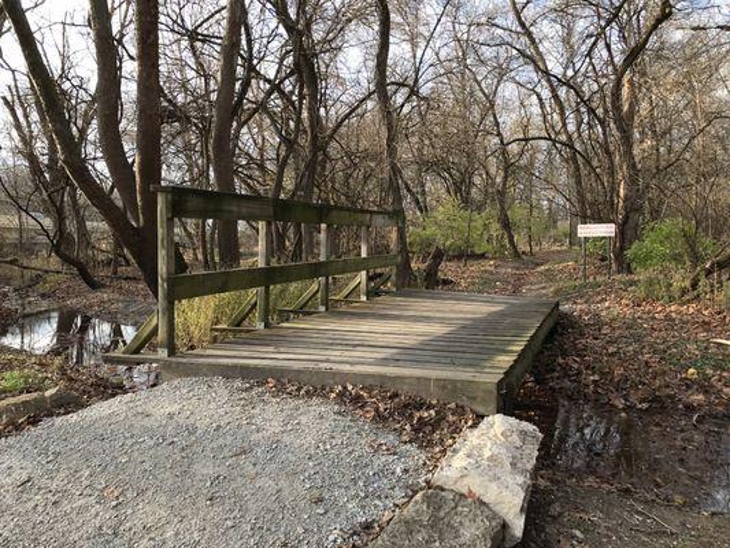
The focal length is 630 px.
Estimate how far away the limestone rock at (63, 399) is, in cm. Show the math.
Opposite edges: (46, 400), (78, 394)
True size ~ 23.3 cm
Size in the image = sqrt((78 - 46)**2 + (400 - 394)**2) = 33 px
Distance from the camera = focal length * true size / size in the image = 630 * 23.3 / 33 = 444.8 cm
